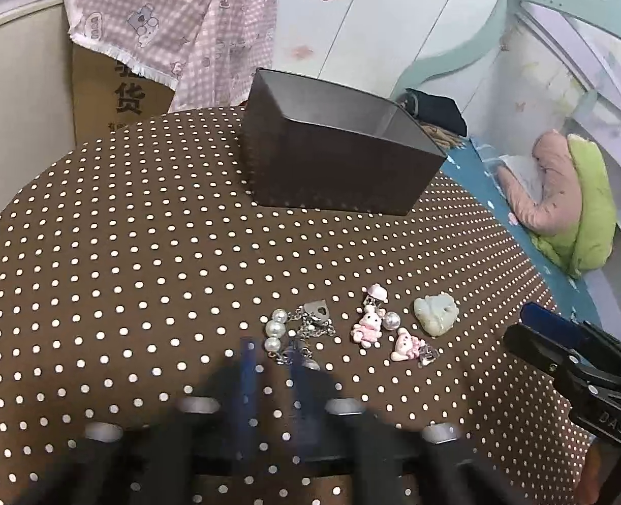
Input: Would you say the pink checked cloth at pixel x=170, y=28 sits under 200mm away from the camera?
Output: no
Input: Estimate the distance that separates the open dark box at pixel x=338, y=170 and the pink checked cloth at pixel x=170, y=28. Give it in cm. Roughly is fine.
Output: 68cm
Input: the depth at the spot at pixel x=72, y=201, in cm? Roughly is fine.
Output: 16cm
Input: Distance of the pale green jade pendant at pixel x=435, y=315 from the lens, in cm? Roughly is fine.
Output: 20cm
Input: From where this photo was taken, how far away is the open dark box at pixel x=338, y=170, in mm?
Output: 207mm
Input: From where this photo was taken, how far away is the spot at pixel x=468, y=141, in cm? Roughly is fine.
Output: 162cm
